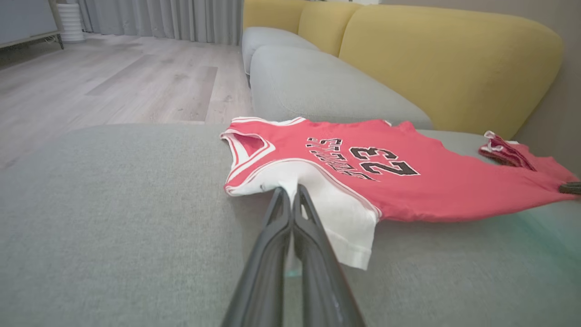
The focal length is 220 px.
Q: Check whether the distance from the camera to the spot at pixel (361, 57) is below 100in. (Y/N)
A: Y
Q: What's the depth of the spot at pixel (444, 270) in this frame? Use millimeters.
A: Depth: 223mm.
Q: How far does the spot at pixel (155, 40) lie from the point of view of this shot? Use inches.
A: The spot at pixel (155, 40) sits about 110.1in away.
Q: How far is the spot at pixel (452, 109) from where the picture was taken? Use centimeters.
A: Its depth is about 74.2cm.
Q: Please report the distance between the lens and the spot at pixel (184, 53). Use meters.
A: It's 2.396m away.
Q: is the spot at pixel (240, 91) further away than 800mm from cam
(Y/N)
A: Y
